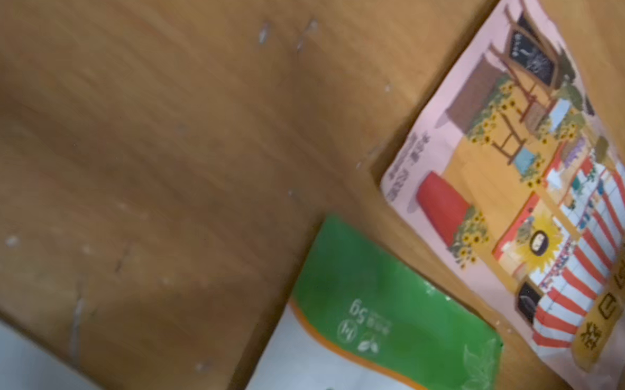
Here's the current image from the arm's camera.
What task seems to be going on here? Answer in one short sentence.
The camera seems to be moving over packets, perhaps to pick one up.
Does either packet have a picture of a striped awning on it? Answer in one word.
Yes
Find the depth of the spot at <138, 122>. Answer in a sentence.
Its depth is about 9.9 cm.
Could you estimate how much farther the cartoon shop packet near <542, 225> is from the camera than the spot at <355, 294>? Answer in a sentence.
It's 4.6 cm deeper.
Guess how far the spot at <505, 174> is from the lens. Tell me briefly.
Looks like 15.9 cm.
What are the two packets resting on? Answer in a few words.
A brown wooden surface
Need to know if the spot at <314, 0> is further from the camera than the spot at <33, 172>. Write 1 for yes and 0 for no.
1
